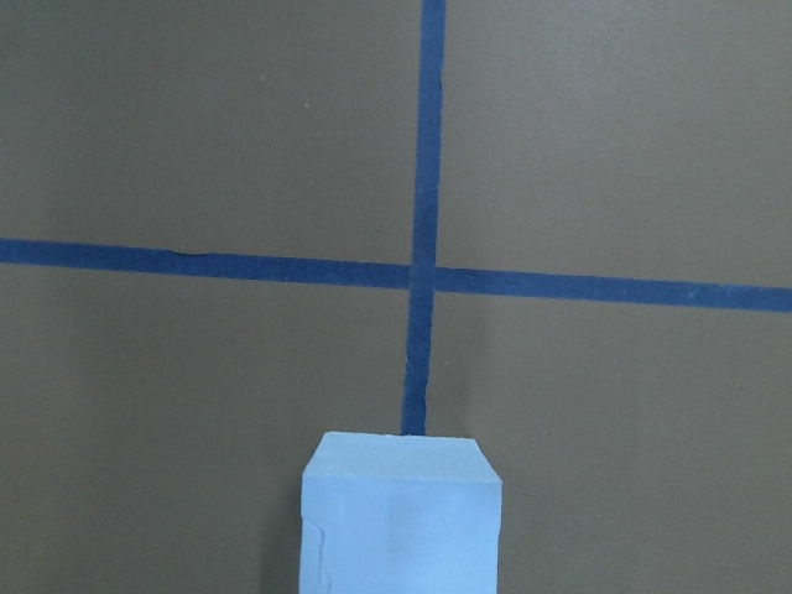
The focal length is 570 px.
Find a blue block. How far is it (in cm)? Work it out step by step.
Position in the image: (402, 510)
Edges: (302, 512), (500, 518)
Size in pixels = √((500 − 302)² + (518 − 512)²) = 198 px
Real size ≈ 5.8 cm
Depth = focal length × real size / size in pixels = 570 × 5.8 / 198 = 16.7 cm
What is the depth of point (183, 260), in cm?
23.2
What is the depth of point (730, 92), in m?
0.235
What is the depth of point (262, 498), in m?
0.228
